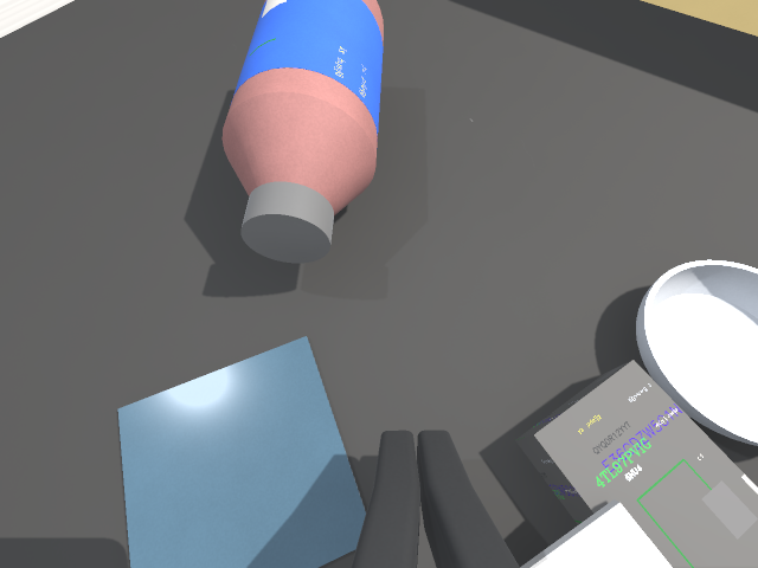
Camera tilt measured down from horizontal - 63 deg
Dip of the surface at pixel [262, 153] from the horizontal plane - 39 deg
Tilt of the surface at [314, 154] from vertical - 46 deg
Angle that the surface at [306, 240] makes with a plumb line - 0 deg
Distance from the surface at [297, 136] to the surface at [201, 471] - 11.3 centimetres
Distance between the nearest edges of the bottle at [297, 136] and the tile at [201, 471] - 2.7 centimetres
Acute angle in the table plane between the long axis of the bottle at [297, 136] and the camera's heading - 6 deg
